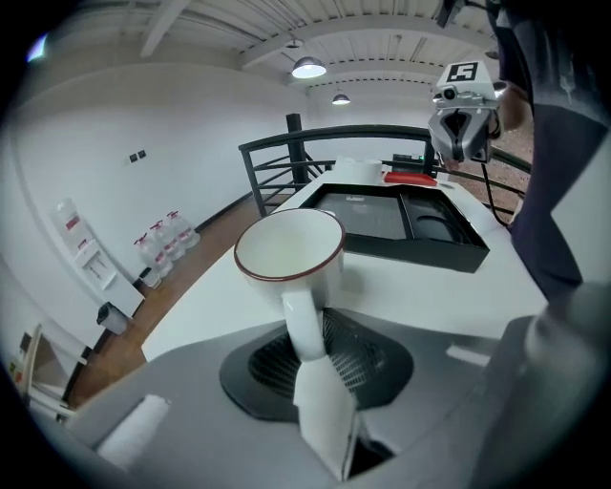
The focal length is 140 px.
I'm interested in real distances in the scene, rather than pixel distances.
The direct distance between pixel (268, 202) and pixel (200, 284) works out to one hundred thirty-six centimetres.
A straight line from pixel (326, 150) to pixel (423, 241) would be five hundred fifteen centimetres long.
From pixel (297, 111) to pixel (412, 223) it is five hundred nine centimetres.
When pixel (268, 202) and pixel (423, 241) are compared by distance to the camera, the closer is pixel (423, 241).
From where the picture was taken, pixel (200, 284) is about twenty-one centimetres away.
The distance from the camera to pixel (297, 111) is three hundred forty-six centimetres.
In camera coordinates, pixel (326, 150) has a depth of four hundred thirty-one centimetres.
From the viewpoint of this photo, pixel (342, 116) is three hundred seventy-nine centimetres away.
